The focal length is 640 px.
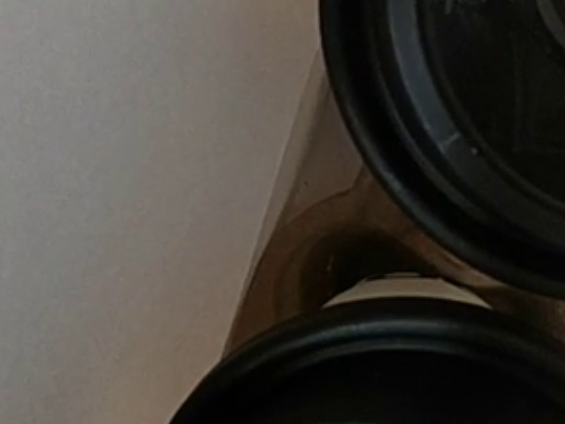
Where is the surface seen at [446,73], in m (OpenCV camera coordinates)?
(0.023, -0.020, 0.088)

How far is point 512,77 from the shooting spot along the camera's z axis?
0.281 ft

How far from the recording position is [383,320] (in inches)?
3.43

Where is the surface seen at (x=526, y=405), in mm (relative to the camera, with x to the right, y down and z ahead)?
(32, 26, 80)

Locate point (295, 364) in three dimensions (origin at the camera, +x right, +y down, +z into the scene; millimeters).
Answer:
(2, 22, 90)

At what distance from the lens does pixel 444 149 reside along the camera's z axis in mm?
88

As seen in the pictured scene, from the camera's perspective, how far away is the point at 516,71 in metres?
0.085

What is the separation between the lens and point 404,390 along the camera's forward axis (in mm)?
80

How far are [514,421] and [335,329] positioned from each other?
0.028 metres

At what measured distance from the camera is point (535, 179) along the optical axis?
0.288 ft

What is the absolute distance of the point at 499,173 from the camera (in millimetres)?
88

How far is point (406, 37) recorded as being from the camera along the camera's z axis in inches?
3.41

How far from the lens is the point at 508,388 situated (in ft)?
0.268
